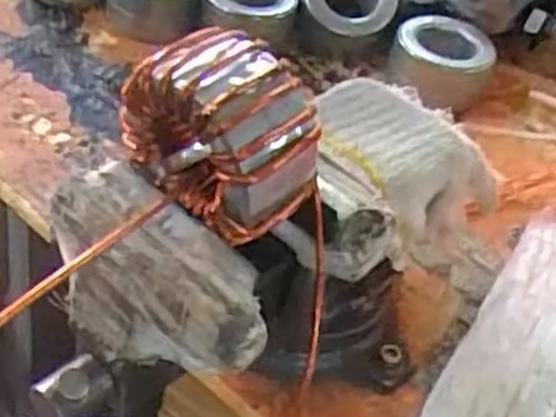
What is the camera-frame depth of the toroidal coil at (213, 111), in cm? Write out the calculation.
Edges: (145, 58), (296, 210)
Actual size parallel to the image plane ≈ 8.2 cm
Apparent size = √((296 − 145)² + (210 − 58)²) = 214 px
Focal length ≈ 870 px
Distance = focal length × actual size / apparent size = 870 × 8.2 / 214 = 33.3 cm
